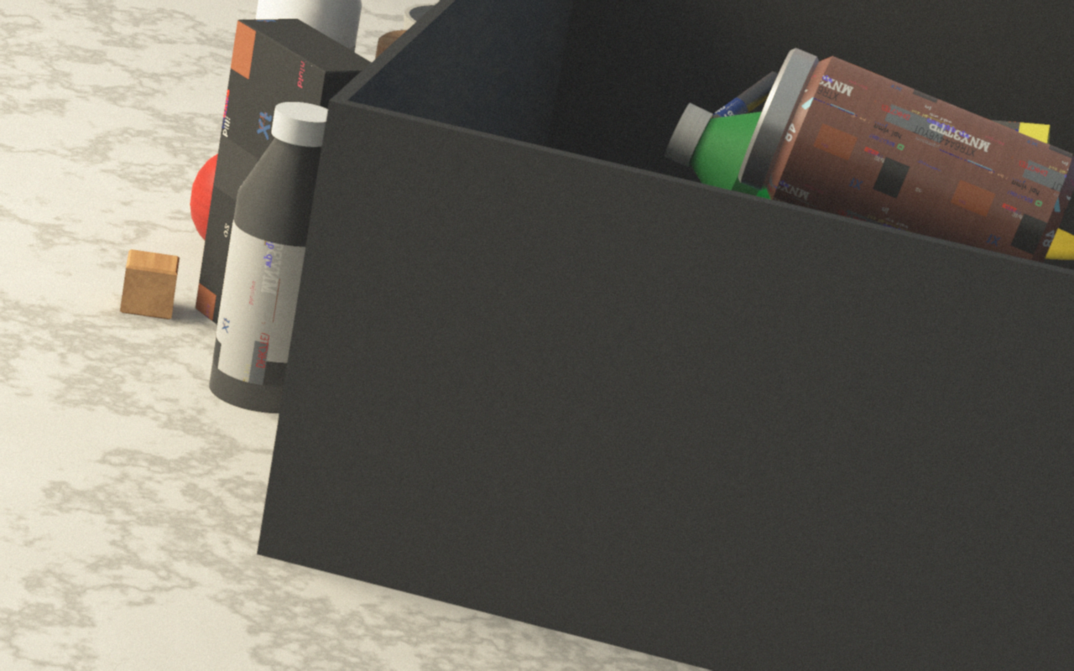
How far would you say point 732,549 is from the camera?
1.39 m

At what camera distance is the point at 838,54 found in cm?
191.5

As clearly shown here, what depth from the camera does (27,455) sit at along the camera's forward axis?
58.77 inches

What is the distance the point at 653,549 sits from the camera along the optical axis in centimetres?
139.4

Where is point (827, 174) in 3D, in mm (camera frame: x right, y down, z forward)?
(139, -77, 1495)

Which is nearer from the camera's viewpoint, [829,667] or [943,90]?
[829,667]

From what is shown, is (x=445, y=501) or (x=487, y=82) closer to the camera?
(x=445, y=501)

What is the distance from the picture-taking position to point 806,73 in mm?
1505

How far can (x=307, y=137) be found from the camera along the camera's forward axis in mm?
1554

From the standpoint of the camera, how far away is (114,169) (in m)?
1.91

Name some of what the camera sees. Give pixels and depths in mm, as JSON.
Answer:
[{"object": "jar", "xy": [904, 160], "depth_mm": 1488}, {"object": "battery", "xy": [749, 98], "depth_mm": 1678}]

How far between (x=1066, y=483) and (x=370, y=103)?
353mm

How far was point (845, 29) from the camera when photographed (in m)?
1.91

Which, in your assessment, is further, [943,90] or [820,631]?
[943,90]

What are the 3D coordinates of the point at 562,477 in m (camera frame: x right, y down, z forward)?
(0.011, 0.063, 1.393)

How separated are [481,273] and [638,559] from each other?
0.15 metres

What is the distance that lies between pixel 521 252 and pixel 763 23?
59.5 cm

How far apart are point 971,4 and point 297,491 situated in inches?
25.79
